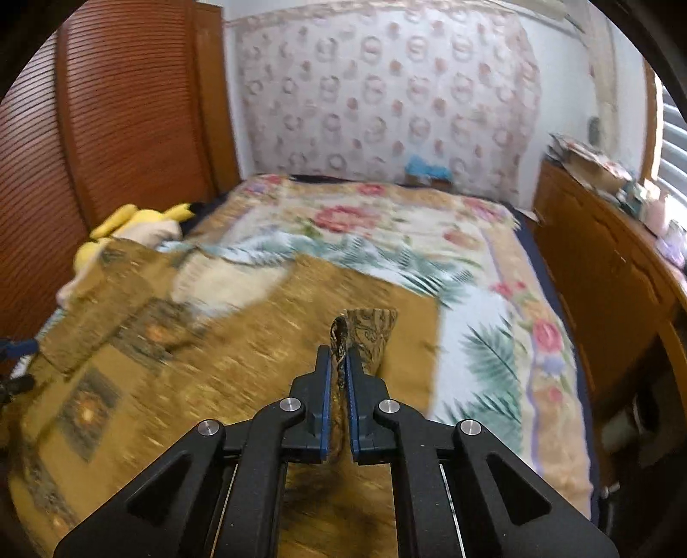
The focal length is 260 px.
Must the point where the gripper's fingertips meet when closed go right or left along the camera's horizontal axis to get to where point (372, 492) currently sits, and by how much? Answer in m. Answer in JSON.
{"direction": "right", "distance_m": 0.021}

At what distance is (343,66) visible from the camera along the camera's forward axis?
1.42 meters

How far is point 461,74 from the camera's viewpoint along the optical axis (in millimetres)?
1209

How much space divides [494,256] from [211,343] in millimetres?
909

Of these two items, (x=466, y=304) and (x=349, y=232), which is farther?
(x=349, y=232)

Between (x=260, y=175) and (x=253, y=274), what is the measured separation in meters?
1.29

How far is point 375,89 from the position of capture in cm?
148.2

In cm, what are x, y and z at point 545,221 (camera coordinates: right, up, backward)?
(145.9, 43.4, -136.9)

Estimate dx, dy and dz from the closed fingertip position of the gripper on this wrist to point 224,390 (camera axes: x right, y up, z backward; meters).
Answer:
(-0.096, -0.054, -0.070)

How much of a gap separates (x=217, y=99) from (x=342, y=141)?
1.02 metres

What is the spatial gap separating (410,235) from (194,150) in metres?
1.11

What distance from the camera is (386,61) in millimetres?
1323

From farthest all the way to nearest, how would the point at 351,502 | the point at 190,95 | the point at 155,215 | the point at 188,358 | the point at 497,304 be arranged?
the point at 190,95
the point at 155,215
the point at 497,304
the point at 188,358
the point at 351,502

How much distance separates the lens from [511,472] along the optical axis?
0.04m

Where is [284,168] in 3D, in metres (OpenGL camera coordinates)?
(-0.429, 0.980, -2.062)

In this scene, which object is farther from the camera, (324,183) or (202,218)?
(324,183)

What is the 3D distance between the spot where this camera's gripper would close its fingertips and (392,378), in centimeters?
7.9

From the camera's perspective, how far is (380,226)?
991 mm

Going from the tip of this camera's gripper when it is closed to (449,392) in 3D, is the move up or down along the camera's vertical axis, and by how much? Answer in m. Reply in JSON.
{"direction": "down", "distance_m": 0.053}

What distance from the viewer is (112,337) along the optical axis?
24.5 centimetres

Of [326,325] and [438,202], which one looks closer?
[326,325]

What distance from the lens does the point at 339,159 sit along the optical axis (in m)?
1.90

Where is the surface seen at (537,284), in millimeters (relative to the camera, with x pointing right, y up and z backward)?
(665, -2, -687)

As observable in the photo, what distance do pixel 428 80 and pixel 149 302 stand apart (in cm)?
197.2

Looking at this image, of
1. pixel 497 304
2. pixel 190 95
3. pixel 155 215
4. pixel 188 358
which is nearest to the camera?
pixel 188 358

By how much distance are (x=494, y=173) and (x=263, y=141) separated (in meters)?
1.85

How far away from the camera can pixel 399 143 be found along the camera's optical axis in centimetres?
169.6
